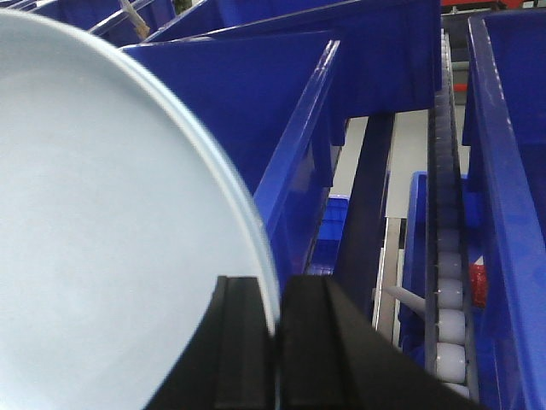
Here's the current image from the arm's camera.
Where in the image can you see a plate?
(103, 214)

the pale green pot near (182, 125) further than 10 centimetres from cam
No pale green pot in this image.

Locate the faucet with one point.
Not in the image.

